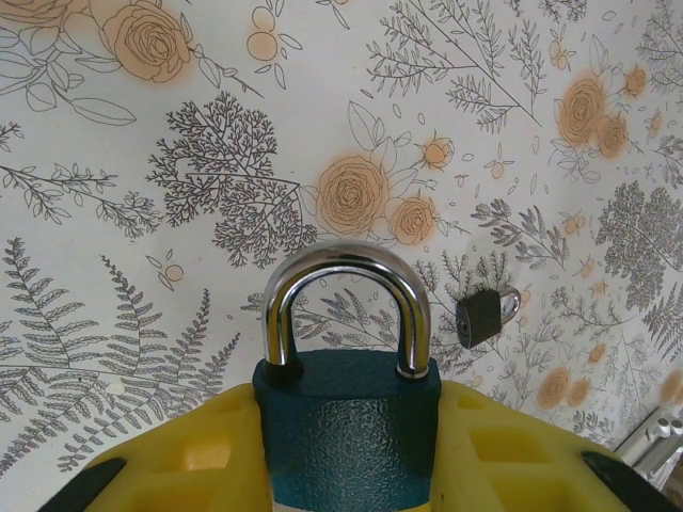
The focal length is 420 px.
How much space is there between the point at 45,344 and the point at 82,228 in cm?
4.9

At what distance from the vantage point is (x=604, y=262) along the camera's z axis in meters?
0.33

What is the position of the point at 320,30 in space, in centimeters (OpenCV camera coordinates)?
(-1.1, -9.8, 17.9)

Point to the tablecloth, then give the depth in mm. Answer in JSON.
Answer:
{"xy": [128, 320], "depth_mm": 176}

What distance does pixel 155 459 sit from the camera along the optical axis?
0.207 ft

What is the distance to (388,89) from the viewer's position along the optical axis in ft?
0.66

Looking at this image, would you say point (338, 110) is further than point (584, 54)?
No

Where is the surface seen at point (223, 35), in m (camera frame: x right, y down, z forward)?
(-0.048, -0.087, 0.163)

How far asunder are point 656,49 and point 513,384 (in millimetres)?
259

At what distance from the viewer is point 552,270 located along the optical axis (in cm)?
30.0

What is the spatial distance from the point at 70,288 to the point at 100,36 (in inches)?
3.73

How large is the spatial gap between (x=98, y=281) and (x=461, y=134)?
192mm

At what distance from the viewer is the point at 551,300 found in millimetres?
310

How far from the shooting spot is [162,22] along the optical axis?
15.3cm

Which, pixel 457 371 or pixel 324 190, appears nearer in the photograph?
pixel 324 190

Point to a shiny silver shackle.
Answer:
(347, 277)

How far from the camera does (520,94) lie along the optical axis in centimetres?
24.0

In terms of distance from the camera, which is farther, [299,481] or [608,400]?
[608,400]

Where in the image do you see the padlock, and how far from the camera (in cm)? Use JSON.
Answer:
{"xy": [347, 437], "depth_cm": 8.0}

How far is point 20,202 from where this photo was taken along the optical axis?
0.15m
